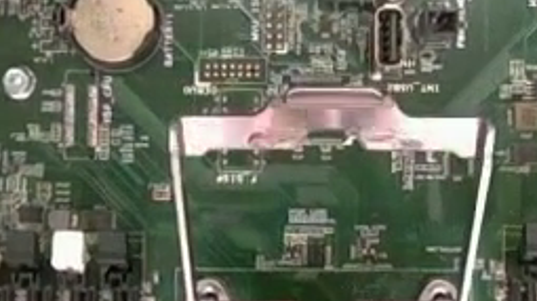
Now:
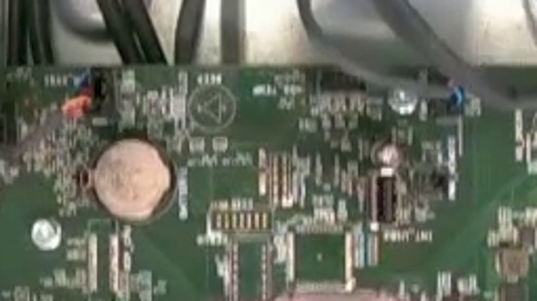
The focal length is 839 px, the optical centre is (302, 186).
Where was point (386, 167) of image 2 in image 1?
[390, 3]
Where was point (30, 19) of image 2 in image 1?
out of view
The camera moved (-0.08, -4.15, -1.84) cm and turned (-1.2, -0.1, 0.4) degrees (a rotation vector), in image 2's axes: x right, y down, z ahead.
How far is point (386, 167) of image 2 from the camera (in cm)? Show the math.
Match in image 1: (390, 3)
Lens distortion: small
Without the rotation = (390, 3) rotated by (1.2, 0.1, -0.4) degrees = (391, -16)
Shift in y = -16 - 167 = -183 px
Pixels from centre = -16 - 186 = -202 px
Depth = (focal length * move down - pixels from centre * move ahead) / shift = (839 * (-4.15) - (-202) * (-1.84)) / (-183) = (-3481.85 - 371.68) / (-183) = -3853.53 / (-183) = 21.1 cm
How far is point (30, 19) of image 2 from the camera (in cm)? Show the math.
Match in image 1: out of view, so can't triangulate
Estimated depth ≈ 23.4 cm
